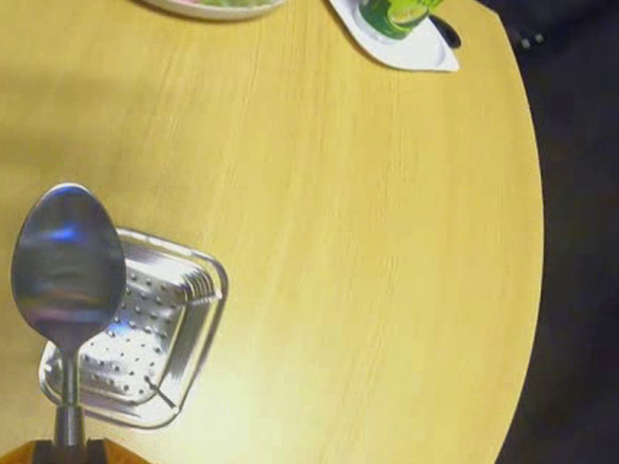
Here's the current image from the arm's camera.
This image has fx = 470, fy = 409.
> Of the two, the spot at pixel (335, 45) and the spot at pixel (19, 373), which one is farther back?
The spot at pixel (335, 45)
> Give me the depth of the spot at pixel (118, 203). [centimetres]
31.0 centimetres
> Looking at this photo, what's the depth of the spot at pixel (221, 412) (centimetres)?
30.2 centimetres
